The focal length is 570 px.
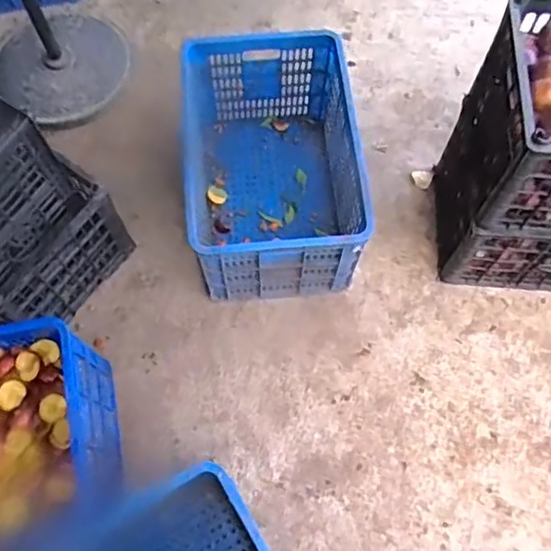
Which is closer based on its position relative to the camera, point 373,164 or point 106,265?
point 106,265

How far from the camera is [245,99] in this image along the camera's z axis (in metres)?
1.54

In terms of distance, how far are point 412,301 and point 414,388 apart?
21.5cm

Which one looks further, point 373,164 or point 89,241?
point 373,164

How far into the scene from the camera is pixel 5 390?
3.470ft

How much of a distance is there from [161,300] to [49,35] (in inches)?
36.64

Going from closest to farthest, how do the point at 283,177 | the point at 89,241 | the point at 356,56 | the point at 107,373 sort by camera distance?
the point at 107,373 < the point at 89,241 < the point at 283,177 < the point at 356,56

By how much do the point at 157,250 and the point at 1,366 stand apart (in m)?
0.47

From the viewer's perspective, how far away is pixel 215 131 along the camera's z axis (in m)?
1.59

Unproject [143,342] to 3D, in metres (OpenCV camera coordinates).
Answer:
(-0.314, 0.159, 1.363)

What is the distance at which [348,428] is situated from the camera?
130.0 centimetres

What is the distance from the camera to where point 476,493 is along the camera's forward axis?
1.26 meters

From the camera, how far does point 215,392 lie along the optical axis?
1.33 metres

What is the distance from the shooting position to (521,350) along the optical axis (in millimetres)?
1369

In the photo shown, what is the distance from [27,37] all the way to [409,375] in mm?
1502

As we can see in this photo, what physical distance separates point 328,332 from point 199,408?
354mm

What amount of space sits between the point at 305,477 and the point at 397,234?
654 millimetres

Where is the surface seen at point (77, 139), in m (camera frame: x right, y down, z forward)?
(-0.585, -0.400, 1.687)

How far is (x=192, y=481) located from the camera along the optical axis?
119.4cm

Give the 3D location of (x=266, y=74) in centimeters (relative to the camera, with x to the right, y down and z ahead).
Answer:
(-2.3, -51.9, 147.4)

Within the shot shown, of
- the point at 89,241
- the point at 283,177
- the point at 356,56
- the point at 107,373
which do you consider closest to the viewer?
the point at 107,373

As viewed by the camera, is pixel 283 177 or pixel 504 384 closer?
pixel 504 384

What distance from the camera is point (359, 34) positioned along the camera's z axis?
1786mm
